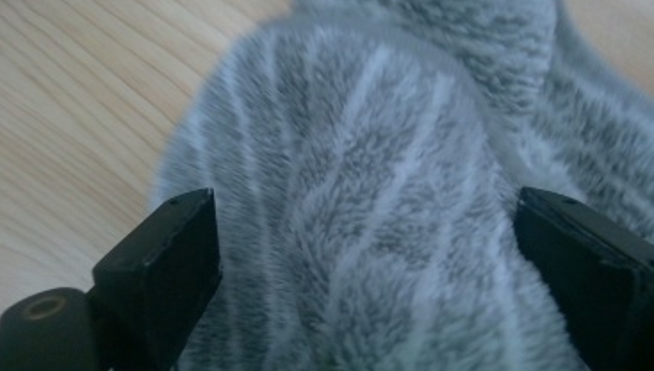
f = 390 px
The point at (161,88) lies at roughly 5.3 inches from the camera.
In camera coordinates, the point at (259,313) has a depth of 3.7 inches.
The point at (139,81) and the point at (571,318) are 5.6 inches apart.
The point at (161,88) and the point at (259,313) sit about 3.4 inches from each other.
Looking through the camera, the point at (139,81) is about 5.4 inches away.
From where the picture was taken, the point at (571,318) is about 2.9 inches away.
